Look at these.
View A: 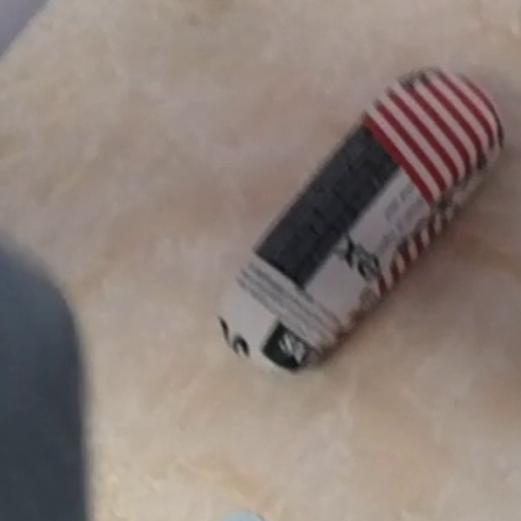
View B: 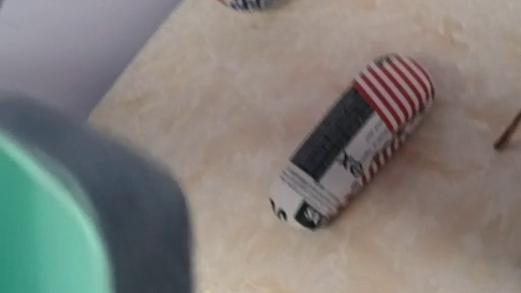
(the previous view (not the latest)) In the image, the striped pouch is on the right.
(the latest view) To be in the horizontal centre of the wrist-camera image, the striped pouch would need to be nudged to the left.
